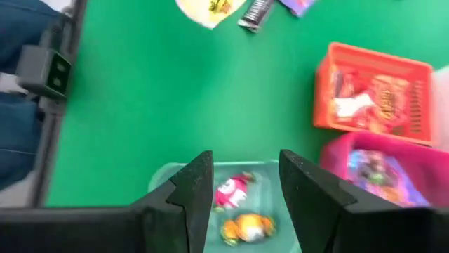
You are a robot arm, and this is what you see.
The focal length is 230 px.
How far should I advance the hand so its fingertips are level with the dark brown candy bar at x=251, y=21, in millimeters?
268mm

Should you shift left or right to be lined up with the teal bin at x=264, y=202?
right

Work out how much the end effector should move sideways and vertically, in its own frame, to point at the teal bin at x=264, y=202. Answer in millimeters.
41mm right, 139mm down

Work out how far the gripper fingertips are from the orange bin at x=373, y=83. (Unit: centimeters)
30cm

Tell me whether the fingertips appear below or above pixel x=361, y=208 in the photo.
above

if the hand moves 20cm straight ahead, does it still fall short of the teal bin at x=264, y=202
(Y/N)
N

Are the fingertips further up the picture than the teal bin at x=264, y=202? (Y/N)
Y

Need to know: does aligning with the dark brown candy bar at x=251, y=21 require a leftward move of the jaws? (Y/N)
N

